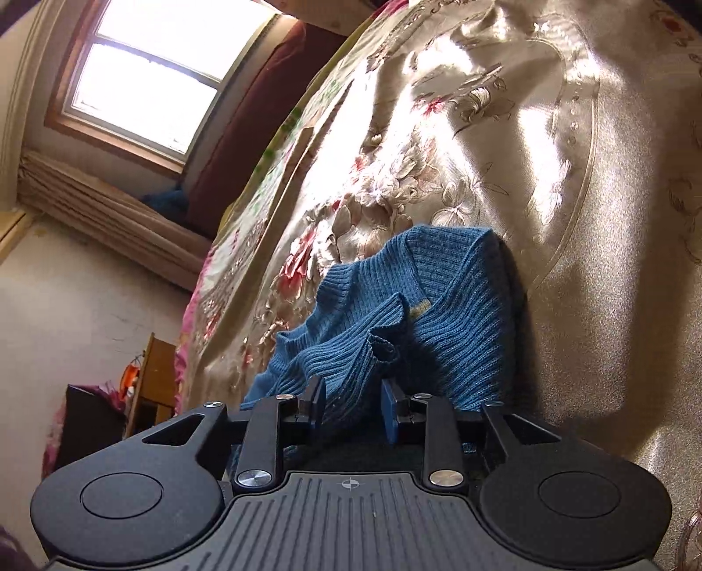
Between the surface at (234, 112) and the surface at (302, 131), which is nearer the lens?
The nearer one is the surface at (302, 131).
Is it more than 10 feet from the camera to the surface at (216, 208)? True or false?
False.
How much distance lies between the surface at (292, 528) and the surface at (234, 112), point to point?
Looks like 7.6 feet.
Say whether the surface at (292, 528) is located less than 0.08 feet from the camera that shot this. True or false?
False.
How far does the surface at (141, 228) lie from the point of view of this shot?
6.6 feet.
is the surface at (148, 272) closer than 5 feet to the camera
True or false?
False.
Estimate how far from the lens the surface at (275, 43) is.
About 4.9 feet from the camera.
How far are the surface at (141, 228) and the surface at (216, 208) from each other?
Somewhere around 2.0 feet.
